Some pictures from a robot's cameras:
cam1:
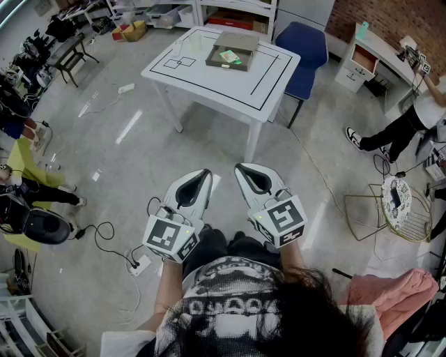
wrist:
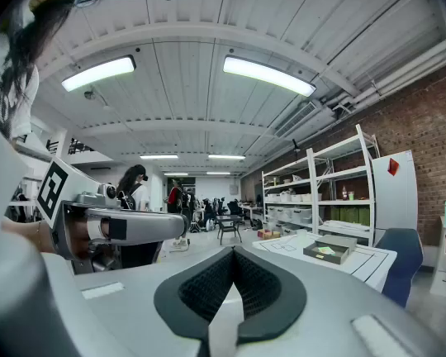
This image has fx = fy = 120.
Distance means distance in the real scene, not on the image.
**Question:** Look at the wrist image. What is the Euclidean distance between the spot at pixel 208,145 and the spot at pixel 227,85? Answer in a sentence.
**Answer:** My estimate is 2.4 metres.

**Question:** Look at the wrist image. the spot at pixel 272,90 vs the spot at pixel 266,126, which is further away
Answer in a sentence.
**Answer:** The spot at pixel 266,126 lies farther out.

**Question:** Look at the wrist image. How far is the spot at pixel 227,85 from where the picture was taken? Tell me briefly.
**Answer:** About 1.7 metres from the camera.

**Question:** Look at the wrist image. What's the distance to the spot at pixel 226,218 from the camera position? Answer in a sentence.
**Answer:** It's 3.1 metres away.

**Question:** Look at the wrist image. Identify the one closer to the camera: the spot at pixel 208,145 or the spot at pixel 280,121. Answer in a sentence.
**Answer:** It's the spot at pixel 280,121.

